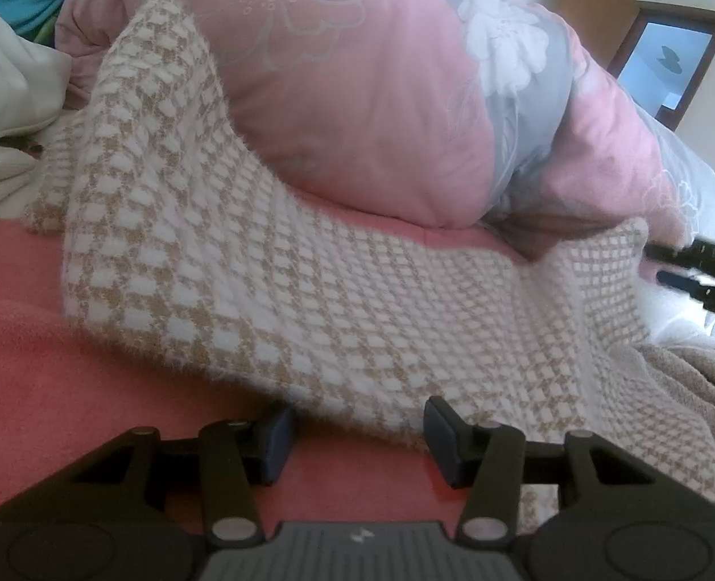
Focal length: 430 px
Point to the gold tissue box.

not in view

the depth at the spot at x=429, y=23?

about 29.7 cm

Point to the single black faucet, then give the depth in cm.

no single black faucet in this image

